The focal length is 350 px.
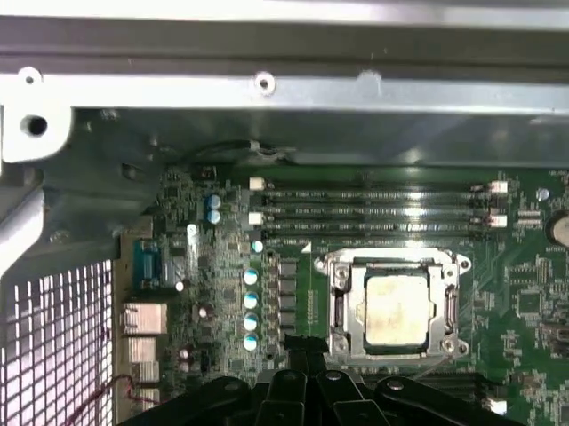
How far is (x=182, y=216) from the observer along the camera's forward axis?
22.7cm

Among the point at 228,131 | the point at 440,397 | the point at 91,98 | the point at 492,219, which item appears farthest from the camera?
the point at 492,219

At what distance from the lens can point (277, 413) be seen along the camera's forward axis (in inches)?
3.51

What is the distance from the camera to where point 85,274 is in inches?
6.41

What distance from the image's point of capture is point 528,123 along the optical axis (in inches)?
4.87

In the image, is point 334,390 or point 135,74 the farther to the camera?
point 334,390

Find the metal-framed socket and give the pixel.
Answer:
[341,307]

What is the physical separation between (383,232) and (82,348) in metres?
0.18

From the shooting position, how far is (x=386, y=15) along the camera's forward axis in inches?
3.03

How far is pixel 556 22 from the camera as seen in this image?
0.256 ft

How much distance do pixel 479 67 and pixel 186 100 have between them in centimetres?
6.5

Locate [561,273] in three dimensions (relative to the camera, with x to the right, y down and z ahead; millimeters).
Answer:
(187, 37, 234)

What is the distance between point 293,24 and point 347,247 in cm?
16.9

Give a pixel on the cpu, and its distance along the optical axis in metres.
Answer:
[394, 308], 0.222 metres

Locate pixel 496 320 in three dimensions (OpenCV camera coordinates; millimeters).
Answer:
(143, 69, 233)

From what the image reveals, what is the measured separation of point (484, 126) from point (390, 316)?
13.5cm

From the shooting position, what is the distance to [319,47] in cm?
7.6

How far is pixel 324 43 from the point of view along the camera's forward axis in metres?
0.08

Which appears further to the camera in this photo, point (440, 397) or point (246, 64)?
point (440, 397)
